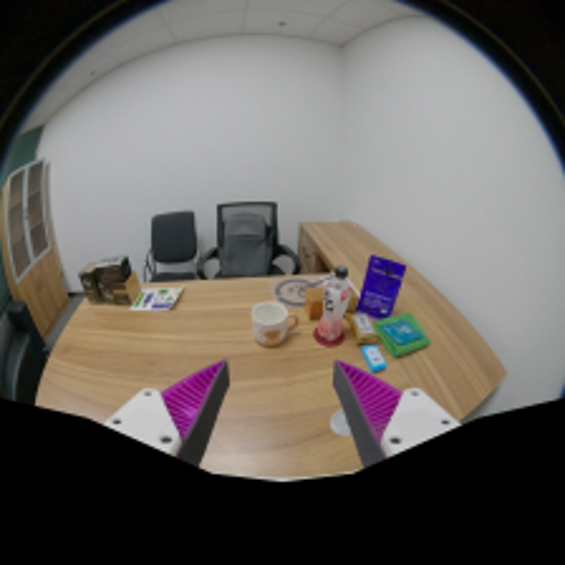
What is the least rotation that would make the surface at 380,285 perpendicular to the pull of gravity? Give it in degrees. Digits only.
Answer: 79
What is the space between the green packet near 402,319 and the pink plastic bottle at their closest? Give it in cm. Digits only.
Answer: 11.8
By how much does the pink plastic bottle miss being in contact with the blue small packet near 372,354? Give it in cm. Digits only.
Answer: 6.3
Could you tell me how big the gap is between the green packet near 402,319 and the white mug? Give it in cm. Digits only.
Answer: 22.9
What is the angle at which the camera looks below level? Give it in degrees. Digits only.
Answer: 32
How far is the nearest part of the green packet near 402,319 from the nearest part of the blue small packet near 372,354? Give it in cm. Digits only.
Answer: 3.9
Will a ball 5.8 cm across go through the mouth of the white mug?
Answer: yes
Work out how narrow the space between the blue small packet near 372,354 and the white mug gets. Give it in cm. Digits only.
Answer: 19.7
